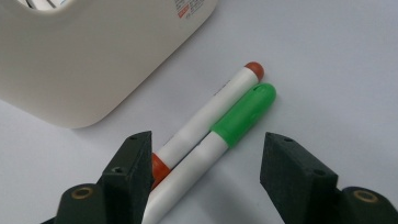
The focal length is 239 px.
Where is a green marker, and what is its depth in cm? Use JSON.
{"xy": [237, 121], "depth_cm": 13.9}
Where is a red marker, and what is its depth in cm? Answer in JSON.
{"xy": [209, 116], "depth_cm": 14.4}
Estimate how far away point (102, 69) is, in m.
0.133
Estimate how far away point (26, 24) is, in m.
0.091
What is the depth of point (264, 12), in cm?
17.9
